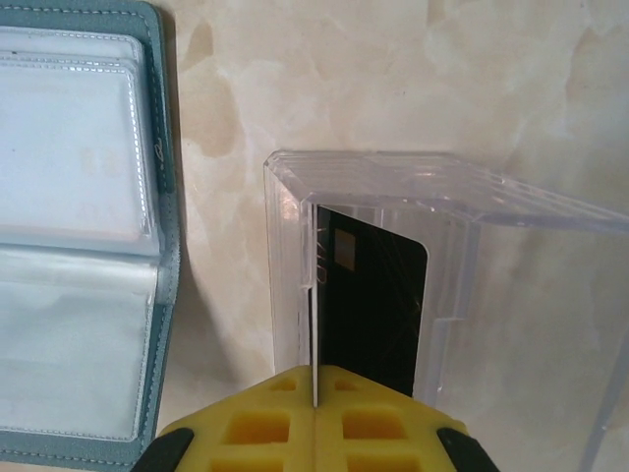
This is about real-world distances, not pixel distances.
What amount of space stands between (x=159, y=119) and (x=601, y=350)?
0.180 m

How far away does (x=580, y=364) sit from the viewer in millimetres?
149

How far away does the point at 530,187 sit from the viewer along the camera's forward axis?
125 mm

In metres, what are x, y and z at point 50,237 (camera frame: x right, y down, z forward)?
(-0.093, -0.001, 0.134)

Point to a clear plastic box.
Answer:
(373, 177)

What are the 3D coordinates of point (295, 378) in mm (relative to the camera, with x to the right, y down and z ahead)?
(-4, 30, 83)

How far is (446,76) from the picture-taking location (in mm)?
115

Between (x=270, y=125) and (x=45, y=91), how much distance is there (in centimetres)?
6.8

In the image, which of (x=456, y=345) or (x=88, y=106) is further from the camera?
(x=456, y=345)

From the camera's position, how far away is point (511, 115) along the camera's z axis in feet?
0.387

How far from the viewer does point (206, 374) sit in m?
0.166

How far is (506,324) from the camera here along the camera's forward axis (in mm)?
145

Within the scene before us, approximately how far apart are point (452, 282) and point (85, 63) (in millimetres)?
137

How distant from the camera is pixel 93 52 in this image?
0.113m

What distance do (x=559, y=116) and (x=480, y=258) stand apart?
0.166ft

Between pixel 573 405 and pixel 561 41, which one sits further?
pixel 573 405

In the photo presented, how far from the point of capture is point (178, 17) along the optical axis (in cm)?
11.5

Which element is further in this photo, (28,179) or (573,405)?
(573,405)
